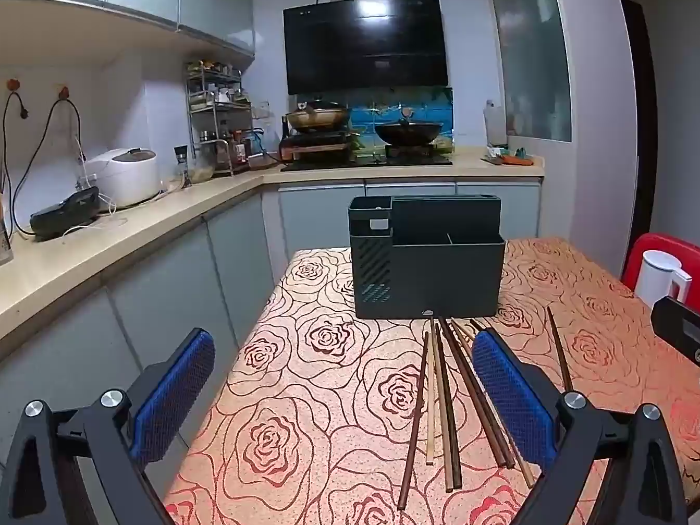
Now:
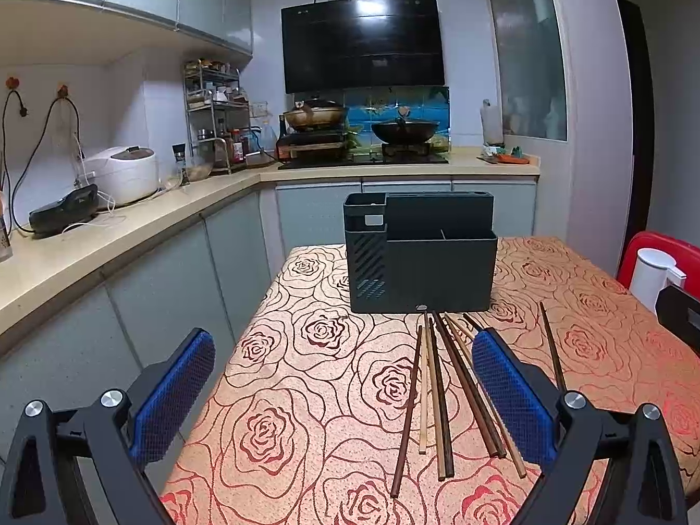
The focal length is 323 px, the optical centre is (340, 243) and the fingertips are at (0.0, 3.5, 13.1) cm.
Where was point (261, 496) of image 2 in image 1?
[265, 508]
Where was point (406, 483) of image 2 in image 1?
[413, 495]
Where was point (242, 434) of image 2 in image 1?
[245, 444]
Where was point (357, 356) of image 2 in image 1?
[363, 363]
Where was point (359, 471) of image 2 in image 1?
[365, 483]
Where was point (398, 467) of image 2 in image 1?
[405, 478]
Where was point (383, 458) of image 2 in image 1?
[389, 468]
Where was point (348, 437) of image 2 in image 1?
[353, 448]
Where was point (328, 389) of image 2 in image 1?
[333, 398]
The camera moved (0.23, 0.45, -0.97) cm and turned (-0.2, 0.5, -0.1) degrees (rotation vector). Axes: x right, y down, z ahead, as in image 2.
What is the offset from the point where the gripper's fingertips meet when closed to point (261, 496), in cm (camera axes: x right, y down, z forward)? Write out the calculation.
Same point in image 1: (265, 508)
Lens distortion: too large to triangulate
Depth ~ 19.8 cm
Right of the camera ~ -6.5 cm
Down from the camera ~ 20.8 cm
From the fingertips = (right, down, depth) - fingertips = (-6.5, 20.8, 19.8) - (0.0, 3.5, 13.1) = (-6.5, 17.3, 6.7) cm
If I closed now, would that point be between the fingertips? no
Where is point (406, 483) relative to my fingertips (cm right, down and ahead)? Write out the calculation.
Same point in image 1: (413, 495)
Lens distortion: too large to triangulate
Depth ~ 20.6 cm
Right of the camera ~ 5.4 cm
Down from the camera ~ 19.7 cm
From the fingertips = (right, down, depth) - fingertips = (5.4, 19.7, 20.6) - (0.0, 3.5, 13.1) = (5.4, 16.2, 7.5) cm
If I closed now, would that point be between the fingertips? no
